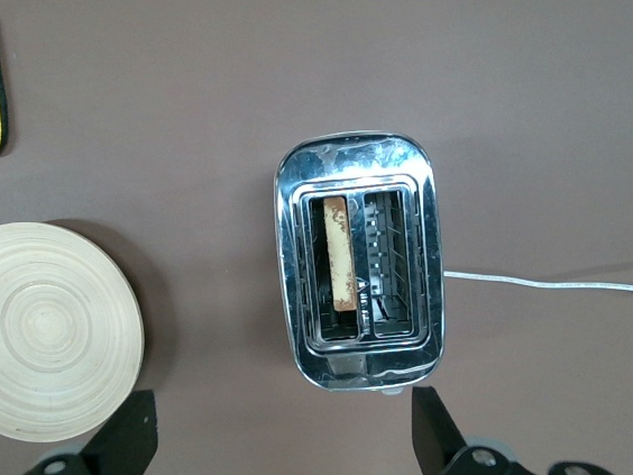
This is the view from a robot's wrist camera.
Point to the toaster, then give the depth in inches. 423,271, 16.5 inches
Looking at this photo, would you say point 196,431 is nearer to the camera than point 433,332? no
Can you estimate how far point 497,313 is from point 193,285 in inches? 16.8 inches
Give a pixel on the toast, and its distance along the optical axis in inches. 339,254, 16.1 inches
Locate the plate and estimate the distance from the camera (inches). 42,330, 23.4 inches
